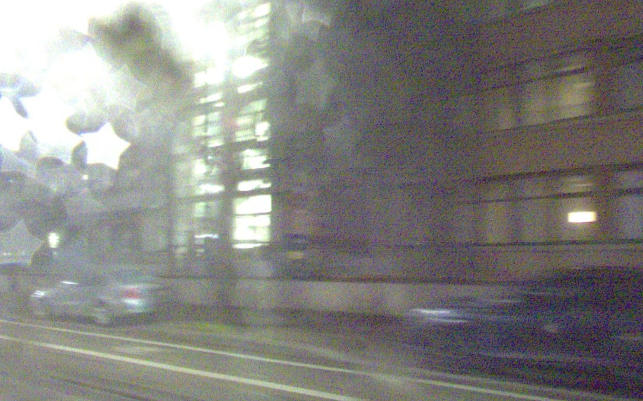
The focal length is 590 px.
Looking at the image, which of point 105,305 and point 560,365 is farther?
point 105,305

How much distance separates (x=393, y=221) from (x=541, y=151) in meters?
6.24

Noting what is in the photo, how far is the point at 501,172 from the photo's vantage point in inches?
890

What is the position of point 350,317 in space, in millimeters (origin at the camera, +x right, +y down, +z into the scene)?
(744, 2982, 15361)

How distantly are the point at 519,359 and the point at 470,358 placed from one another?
683mm

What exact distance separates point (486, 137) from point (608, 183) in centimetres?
480

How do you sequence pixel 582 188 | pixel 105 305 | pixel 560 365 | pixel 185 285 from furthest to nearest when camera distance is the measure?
pixel 582 188
pixel 185 285
pixel 105 305
pixel 560 365

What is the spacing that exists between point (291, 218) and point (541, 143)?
9.89m

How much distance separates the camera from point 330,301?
1578 cm

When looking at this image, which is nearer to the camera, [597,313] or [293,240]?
[597,313]

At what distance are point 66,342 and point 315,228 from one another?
42.9 feet

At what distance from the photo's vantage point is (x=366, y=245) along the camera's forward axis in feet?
69.4

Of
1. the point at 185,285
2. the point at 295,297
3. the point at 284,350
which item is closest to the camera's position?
the point at 284,350

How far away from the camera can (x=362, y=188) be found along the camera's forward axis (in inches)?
818

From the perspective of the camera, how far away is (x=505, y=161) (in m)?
22.6

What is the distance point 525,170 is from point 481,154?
1845 millimetres

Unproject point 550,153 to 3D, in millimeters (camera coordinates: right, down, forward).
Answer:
(8056, -1593, 21611)

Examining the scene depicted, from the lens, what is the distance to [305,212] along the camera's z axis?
80.3ft

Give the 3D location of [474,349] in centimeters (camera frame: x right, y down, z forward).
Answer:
(214, 204, 829)

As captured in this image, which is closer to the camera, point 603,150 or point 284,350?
point 284,350

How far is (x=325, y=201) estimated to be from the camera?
2333 cm

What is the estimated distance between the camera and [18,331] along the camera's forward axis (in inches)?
554

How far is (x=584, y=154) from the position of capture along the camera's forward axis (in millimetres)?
20943
